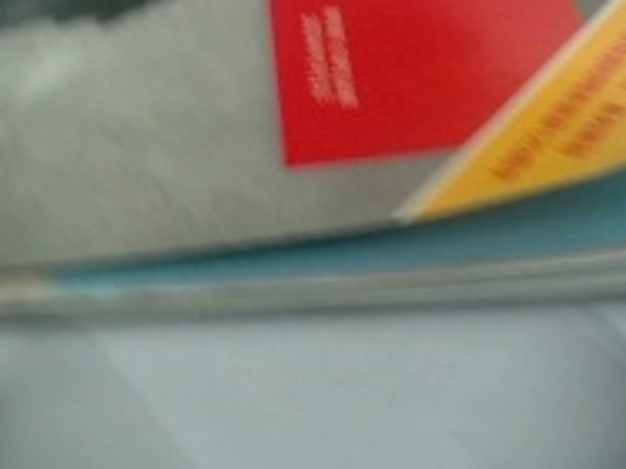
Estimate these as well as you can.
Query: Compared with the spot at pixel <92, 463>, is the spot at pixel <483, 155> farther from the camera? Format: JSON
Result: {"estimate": true}
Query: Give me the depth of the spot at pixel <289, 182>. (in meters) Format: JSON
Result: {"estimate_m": 0.113}
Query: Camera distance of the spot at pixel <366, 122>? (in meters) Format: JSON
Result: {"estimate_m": 0.119}
